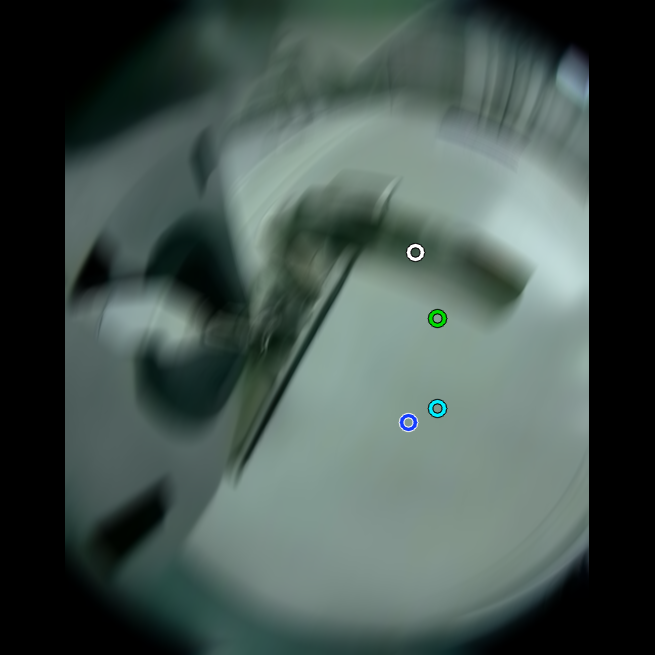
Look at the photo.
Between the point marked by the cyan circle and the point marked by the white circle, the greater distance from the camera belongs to the point marked by the cyan circle.
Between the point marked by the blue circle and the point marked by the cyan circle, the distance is 22 millimetres.
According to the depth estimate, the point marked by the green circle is 97 millimetres from the camera.
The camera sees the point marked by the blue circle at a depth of 87 millimetres.
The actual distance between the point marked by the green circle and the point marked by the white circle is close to 71 millimetres.
